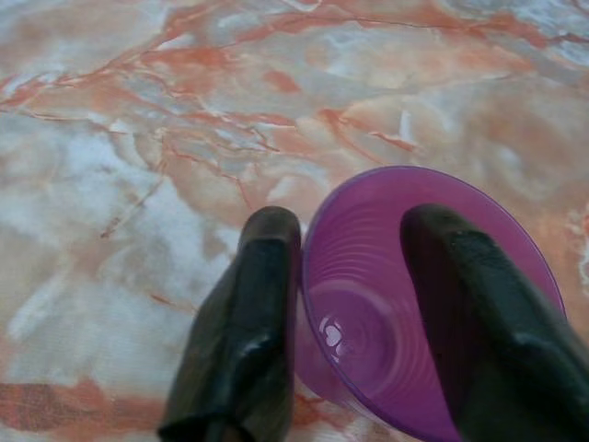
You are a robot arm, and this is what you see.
Q1. Along the viewing direction, how far away is the surface at (116, 285)?
A1. around 16.7 centimetres

Q2. Along the viewing direction, how far away is the surface at (176, 329)?
A2. around 16.1 centimetres

Q3. Along the viewing direction, how far away is the surface at (549, 59)?
A3. around 34.2 centimetres

